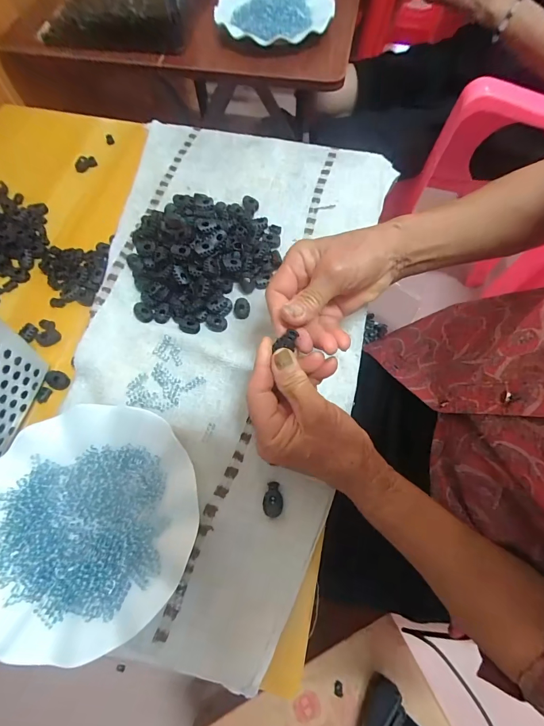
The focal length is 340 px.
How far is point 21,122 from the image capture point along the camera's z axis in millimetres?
498

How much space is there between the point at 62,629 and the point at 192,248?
0.346 meters

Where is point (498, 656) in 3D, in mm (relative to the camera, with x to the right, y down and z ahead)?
(163, 212, 247)

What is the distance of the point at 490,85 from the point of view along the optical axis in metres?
0.534

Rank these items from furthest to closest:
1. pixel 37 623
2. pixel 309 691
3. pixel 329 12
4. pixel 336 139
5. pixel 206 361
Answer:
pixel 336 139
pixel 329 12
pixel 309 691
pixel 206 361
pixel 37 623

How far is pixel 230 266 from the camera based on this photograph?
14.79 inches

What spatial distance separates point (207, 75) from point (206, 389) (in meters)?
0.504

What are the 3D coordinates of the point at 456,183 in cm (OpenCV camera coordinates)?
(38.7, -37.5, 71.7)

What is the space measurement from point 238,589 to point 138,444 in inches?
5.78

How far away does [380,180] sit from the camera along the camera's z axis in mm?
460

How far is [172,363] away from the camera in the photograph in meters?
0.352

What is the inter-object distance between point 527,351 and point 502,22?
61.3cm

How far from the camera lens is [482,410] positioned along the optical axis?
0.283 meters

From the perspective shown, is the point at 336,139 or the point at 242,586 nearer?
the point at 242,586

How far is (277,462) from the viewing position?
0.258 meters

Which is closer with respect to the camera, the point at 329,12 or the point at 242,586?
the point at 242,586

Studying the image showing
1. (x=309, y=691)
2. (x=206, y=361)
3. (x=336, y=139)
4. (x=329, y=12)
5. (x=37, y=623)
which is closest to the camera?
(x=37, y=623)

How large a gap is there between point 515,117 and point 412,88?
0.192 metres

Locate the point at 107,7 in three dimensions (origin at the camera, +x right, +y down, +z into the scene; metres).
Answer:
(-0.264, -0.572, 0.551)

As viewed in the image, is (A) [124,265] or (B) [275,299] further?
(A) [124,265]

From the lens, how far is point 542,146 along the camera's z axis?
0.639 m

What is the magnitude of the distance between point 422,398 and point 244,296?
226mm

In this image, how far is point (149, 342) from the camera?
359mm
